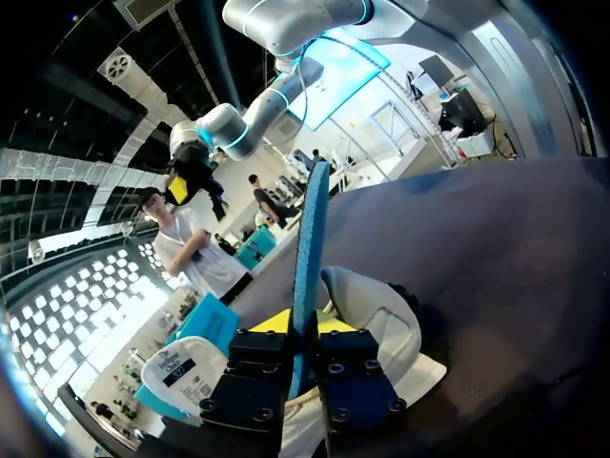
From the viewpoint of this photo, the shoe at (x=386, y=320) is 10.5 centimeters away.
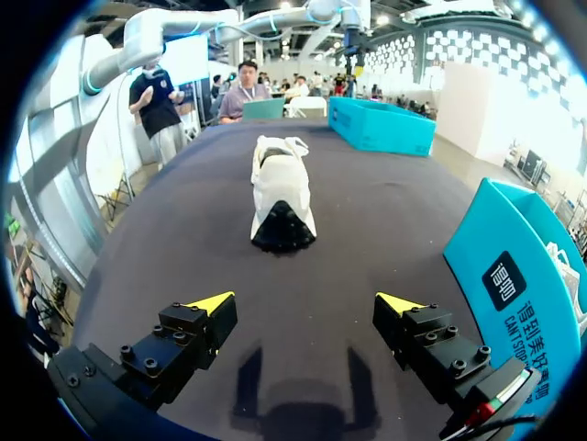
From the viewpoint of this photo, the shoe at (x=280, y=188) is 20.4 centimeters away.
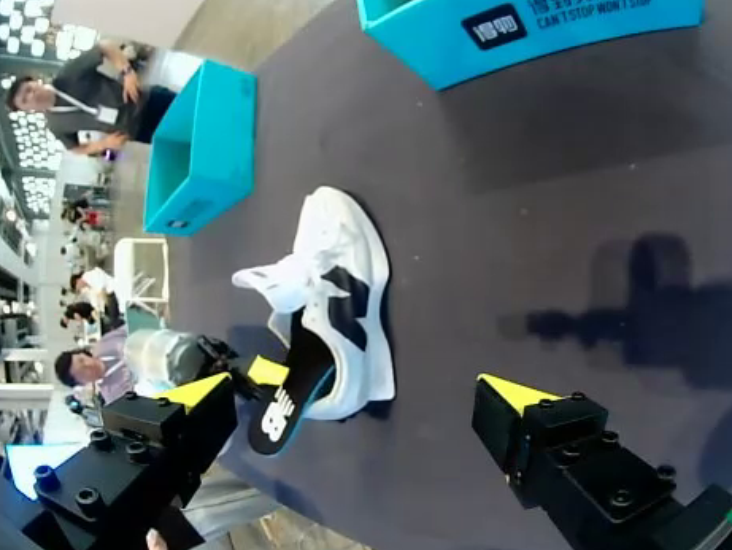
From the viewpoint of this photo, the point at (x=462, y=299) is 34.7 centimeters away.
